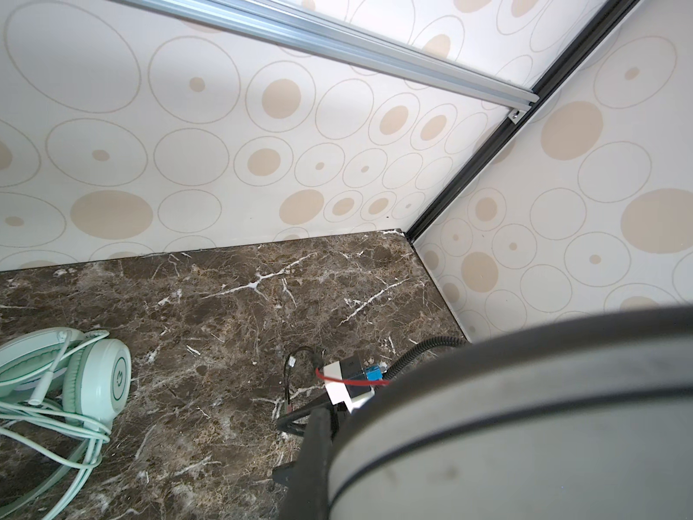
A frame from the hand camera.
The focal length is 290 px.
How far is the spot at pixel column 195, row 20 from the spot at pixel column 79, row 416? In m, please. 0.424
Distance between the spot at pixel column 20, row 421 and the spot at pixel column 461, row 334 please
In m, please. 0.840
Less than 0.61 m between the lens and the spot at pixel column 76, row 351? yep
Next, the distance between the spot at pixel column 216, row 154 and the spot at pixel column 76, row 351. In m, please. 0.304
